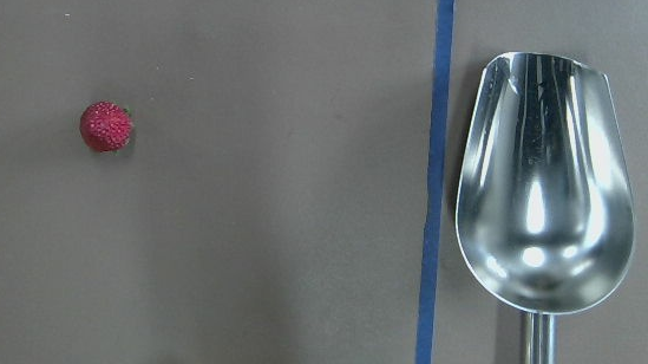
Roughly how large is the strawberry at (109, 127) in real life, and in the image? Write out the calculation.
True size ~ 3.2 cm
Edge pixels: (79, 127), (132, 127)
Apparent size = 132 - 79 = 53 px
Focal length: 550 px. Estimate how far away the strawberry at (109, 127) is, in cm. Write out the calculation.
Depth = focal length * true size / apparent size = 550 * 3.2 / 53 = 33.2 cm
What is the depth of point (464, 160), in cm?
33.6
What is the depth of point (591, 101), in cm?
32.3
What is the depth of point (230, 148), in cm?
35.3
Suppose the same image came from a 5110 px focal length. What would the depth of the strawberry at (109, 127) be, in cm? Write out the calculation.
Depth = focal length * true size / apparent size = 5110 * 3.2 / 53 = 308.5 cm
